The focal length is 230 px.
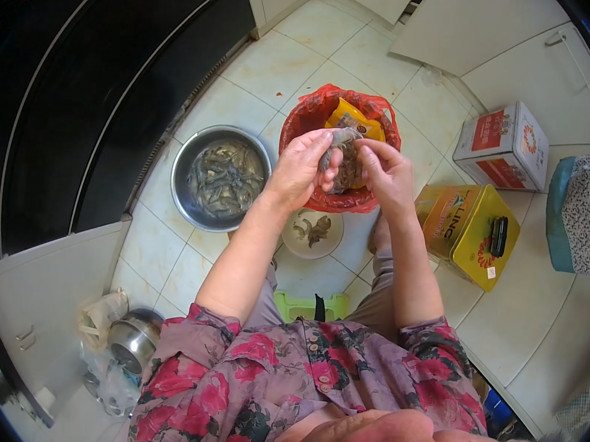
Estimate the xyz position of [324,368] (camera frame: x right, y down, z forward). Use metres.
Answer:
(0.038, 0.192, 0.248)

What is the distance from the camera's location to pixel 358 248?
2.644 ft

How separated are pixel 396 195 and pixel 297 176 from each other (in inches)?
5.22

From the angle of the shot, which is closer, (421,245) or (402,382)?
(402,382)

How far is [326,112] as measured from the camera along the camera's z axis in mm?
510

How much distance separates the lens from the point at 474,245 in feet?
1.46

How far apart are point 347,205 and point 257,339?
1.073ft

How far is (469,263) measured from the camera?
450 mm

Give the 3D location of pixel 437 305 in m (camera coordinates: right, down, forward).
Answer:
(0.231, 0.135, 0.297)

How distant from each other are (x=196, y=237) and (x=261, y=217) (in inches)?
24.90

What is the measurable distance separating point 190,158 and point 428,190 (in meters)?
0.86

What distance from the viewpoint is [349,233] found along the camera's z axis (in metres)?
0.80

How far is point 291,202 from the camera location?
29.0 centimetres

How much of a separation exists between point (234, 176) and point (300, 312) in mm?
517

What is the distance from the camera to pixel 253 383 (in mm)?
209

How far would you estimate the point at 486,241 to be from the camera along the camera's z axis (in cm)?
44.5

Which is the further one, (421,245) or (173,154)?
(173,154)

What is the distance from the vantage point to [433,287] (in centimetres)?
29.7

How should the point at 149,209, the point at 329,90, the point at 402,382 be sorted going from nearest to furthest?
the point at 402,382 → the point at 329,90 → the point at 149,209

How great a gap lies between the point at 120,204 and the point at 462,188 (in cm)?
117.2

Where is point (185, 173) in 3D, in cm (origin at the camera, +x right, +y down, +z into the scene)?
(-38.3, -17.0, 71.6)

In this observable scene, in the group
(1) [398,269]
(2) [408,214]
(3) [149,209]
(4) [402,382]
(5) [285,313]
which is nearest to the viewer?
(4) [402,382]

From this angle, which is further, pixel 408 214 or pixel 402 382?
pixel 408 214
